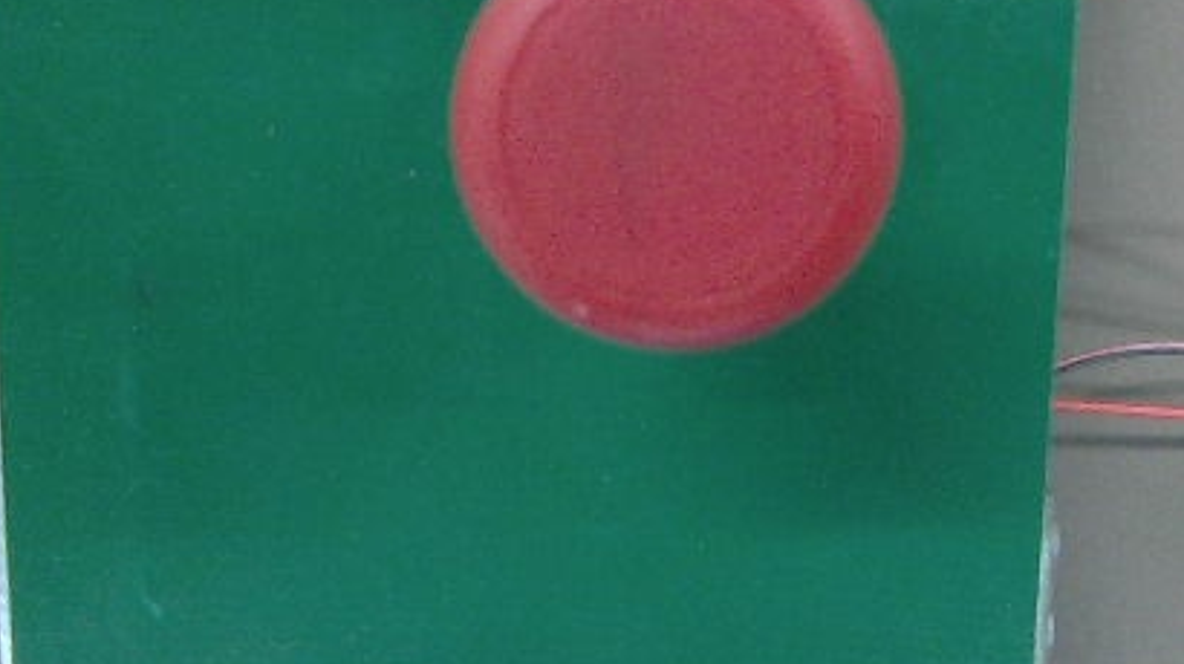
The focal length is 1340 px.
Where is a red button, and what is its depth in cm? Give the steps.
Location: (682, 105)
Edges: (454, 125), (899, 125)
Size in pixels = 899 - 454 = 445 px
True size ≈ 5.6 cm
Distance = focal length × true size / size in pixels = 1340 × 5.6 / 445 = 16.9 cm
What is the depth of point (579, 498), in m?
0.19
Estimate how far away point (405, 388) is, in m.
0.19
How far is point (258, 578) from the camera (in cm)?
19.2
